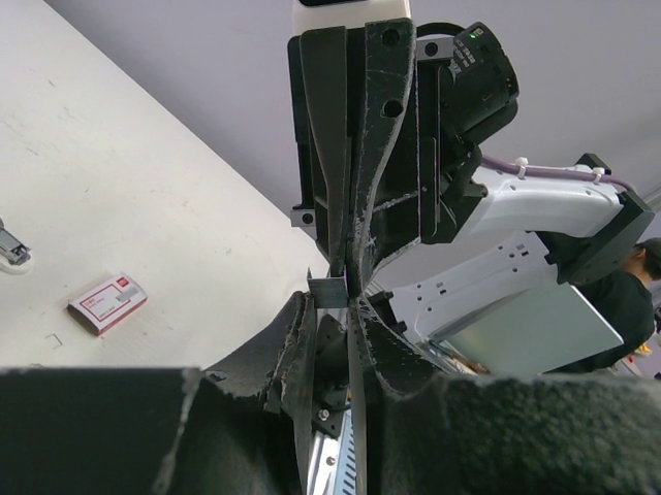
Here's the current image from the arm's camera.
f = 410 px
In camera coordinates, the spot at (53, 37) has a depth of 61.1 centimetres.
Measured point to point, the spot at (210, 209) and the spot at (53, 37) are 35.4 centimetres apart.
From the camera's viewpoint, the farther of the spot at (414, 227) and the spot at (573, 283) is the spot at (573, 283).
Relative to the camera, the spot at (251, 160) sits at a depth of 76.7 centimetres.
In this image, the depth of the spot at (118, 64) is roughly 71.4 centimetres.
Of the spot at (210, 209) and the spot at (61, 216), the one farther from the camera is the spot at (210, 209).
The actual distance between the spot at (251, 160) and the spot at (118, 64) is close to 28.4 centimetres.
